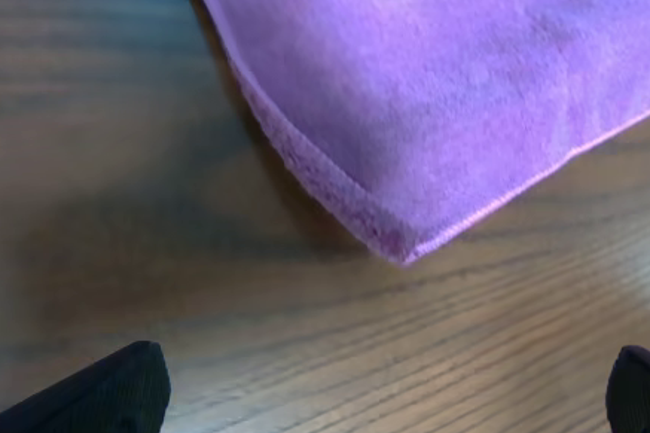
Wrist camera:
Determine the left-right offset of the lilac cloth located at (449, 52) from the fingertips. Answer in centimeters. 3 to the right
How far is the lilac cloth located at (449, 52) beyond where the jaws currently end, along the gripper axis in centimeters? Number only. 14
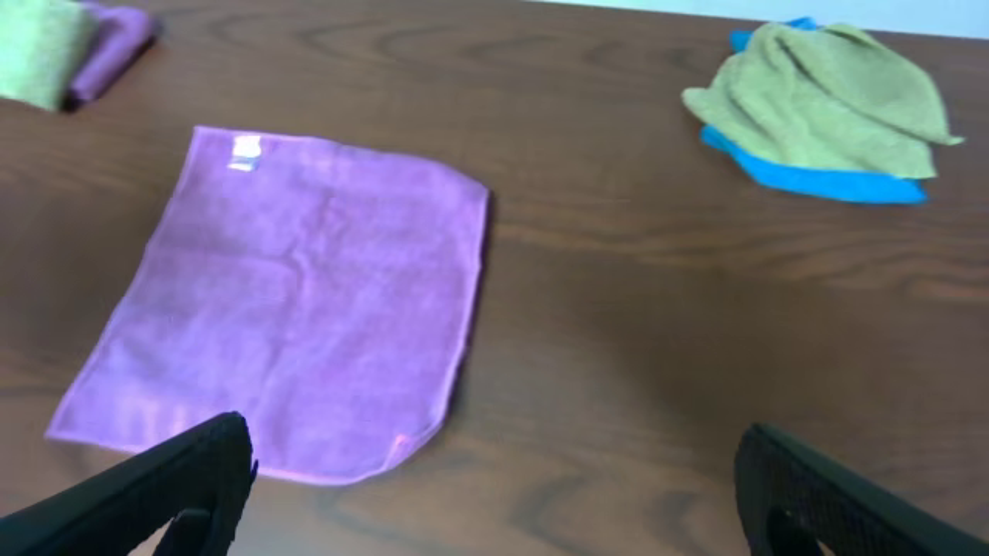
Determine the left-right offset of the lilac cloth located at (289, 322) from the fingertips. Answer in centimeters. 16 to the left
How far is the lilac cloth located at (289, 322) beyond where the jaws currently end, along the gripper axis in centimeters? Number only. 28
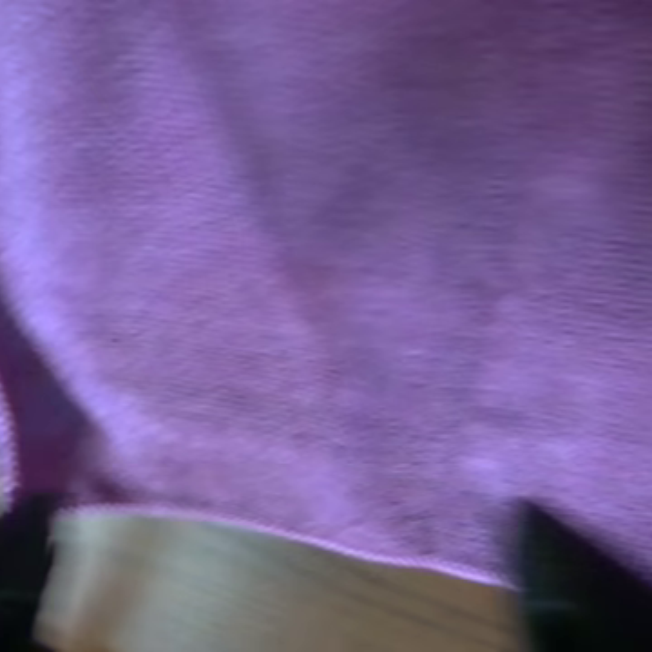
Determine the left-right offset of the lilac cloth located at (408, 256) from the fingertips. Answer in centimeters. 3 to the right
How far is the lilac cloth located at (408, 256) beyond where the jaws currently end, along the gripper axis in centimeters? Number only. 6
